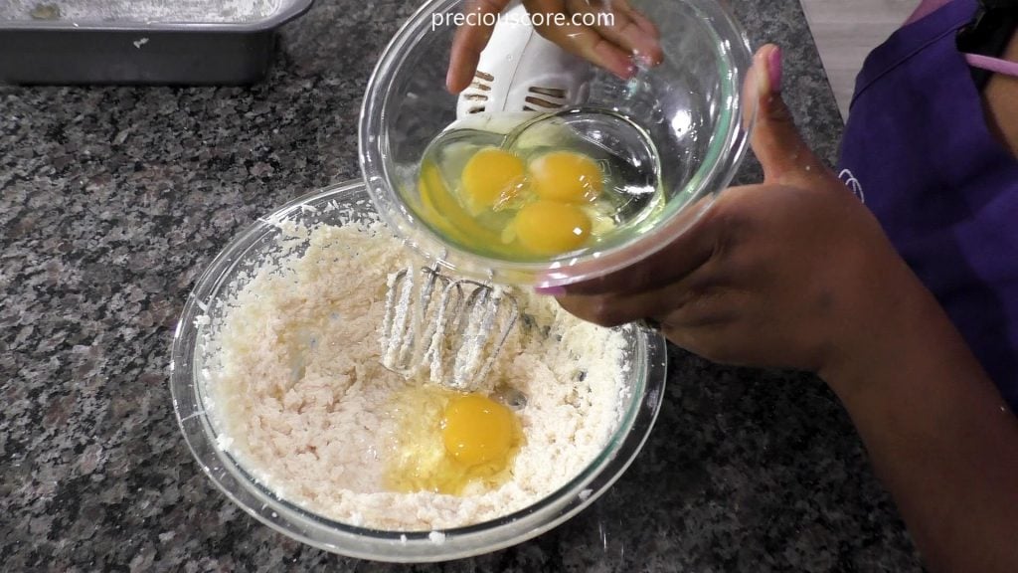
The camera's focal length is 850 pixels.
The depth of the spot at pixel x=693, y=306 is 16.5 in.
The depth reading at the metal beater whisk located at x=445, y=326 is 19.4 in.
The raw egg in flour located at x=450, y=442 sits 18.8 in from the camera.
